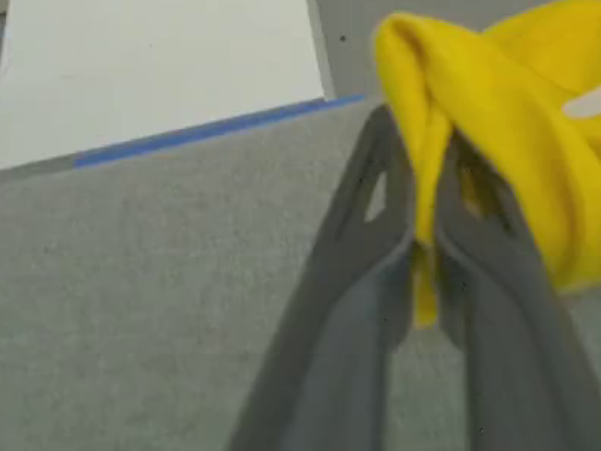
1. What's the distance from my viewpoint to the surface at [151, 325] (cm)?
19.6 cm
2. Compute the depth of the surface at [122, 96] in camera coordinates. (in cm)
51.9 cm
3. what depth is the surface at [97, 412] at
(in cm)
18.7 cm
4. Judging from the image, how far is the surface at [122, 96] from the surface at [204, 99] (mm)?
59 mm
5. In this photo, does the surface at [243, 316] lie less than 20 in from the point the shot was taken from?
yes
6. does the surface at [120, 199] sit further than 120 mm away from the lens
yes
